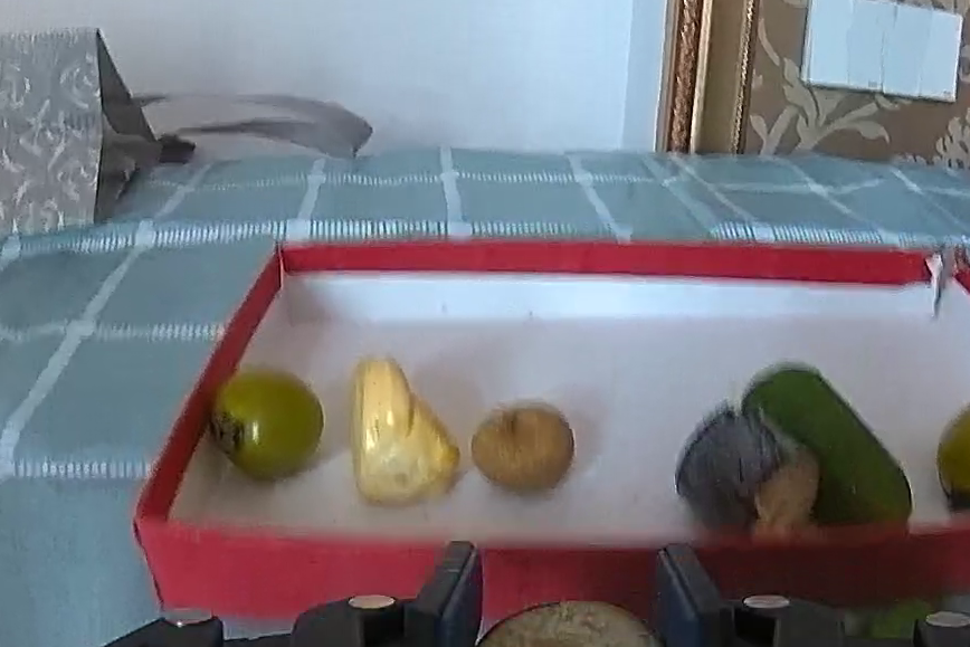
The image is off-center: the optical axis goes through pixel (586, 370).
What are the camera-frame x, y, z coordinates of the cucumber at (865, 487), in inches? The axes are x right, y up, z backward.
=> (3.4, -1.4, -9.2)
